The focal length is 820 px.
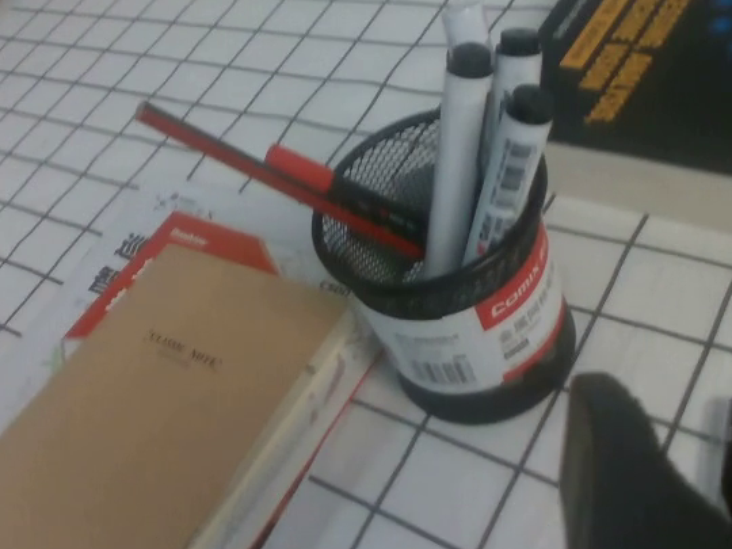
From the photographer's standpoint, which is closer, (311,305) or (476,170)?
(476,170)

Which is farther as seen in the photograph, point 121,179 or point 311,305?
point 121,179

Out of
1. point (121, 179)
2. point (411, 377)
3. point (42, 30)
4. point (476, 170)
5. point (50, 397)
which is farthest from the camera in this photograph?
point (42, 30)

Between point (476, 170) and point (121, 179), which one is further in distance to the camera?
point (121, 179)

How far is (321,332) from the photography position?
37.1cm

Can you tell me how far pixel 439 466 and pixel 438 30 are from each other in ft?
1.037

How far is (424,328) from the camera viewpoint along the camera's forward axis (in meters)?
0.303

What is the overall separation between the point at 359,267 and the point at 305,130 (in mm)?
225

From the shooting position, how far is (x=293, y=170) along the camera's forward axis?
0.308 metres

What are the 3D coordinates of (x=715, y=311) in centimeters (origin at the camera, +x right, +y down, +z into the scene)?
(14.7, 1.6, 34.9)

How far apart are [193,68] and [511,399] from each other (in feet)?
1.321

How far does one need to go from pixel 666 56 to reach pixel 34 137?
0.469m

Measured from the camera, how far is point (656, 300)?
36.2cm

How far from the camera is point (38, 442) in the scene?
15.31 inches

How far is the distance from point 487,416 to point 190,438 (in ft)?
0.423

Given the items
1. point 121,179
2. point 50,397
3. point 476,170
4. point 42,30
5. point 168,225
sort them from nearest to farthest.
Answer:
point 476,170 → point 50,397 → point 168,225 → point 121,179 → point 42,30

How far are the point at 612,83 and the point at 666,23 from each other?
0.153ft

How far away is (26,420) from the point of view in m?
0.402

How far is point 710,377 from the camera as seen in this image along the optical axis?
0.332m

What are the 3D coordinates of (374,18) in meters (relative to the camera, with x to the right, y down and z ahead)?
(0.006, -0.181, 0.581)

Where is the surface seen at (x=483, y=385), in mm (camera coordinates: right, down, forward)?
(47, 45, 330)

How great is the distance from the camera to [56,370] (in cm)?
44.3

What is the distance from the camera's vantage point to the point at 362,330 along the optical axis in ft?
1.239
